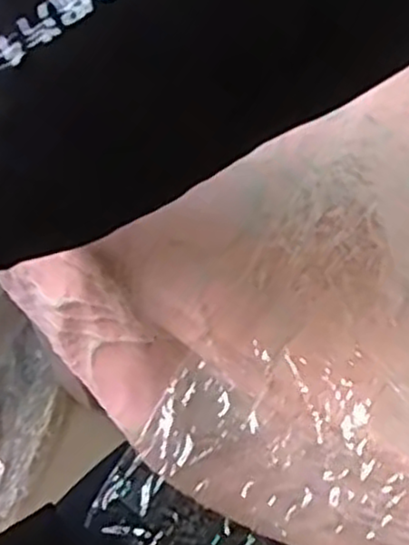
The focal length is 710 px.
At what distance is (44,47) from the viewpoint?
0.801 feet

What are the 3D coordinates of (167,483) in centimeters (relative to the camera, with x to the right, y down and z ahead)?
(-1.6, 10.0, 36.8)

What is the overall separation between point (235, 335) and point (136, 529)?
10.1cm

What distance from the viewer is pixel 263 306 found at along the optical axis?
38.7 centimetres

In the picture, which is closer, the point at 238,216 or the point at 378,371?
the point at 378,371

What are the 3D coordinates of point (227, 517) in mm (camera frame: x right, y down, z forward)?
(12, 115, 362)

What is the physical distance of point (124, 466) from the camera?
1.237 ft

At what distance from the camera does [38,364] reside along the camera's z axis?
1.103 m

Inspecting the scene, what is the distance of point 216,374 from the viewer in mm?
376

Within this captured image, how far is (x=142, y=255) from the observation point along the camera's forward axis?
1.331 feet

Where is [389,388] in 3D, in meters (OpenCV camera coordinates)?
(0.094, 0.058, 0.366)

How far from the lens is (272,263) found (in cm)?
39.6

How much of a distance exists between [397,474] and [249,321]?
104mm

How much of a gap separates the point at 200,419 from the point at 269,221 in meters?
0.113

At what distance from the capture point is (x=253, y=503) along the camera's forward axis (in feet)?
1.184

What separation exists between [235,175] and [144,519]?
187 mm

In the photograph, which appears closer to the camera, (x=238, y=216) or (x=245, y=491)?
(x=245, y=491)

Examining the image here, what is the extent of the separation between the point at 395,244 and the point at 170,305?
13.0 centimetres

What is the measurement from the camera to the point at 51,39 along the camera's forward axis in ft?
0.799

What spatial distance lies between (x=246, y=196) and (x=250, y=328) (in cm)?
8.0
